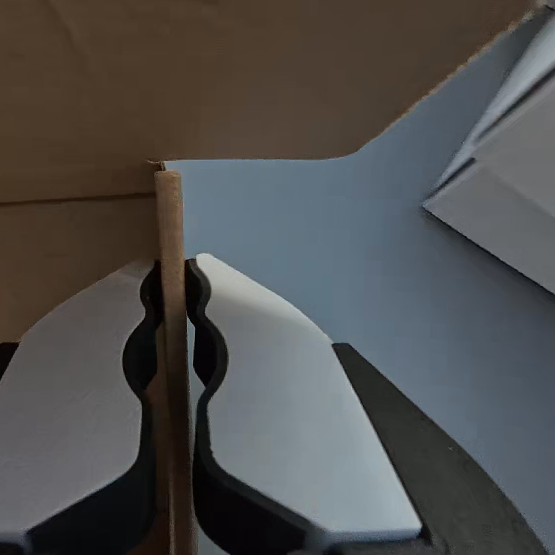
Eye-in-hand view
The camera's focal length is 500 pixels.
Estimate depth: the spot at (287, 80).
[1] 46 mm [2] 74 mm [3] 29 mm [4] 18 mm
2
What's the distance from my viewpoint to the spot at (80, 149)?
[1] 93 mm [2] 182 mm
1
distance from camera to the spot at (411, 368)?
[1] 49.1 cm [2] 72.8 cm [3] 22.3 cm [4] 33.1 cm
3
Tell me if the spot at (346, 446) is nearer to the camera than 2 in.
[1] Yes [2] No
2
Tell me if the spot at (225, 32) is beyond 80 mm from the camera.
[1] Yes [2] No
2
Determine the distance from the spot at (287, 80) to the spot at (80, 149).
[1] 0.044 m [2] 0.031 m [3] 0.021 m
1
